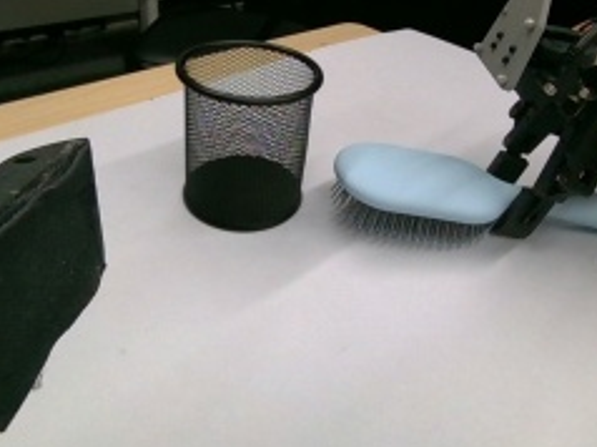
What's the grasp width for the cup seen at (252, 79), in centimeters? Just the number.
7.3
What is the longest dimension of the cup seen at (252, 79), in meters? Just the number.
0.128
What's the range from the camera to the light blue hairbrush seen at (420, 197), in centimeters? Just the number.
35.0
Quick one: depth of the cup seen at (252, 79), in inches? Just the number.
14.9
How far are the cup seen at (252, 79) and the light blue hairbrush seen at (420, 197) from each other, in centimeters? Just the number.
14.0
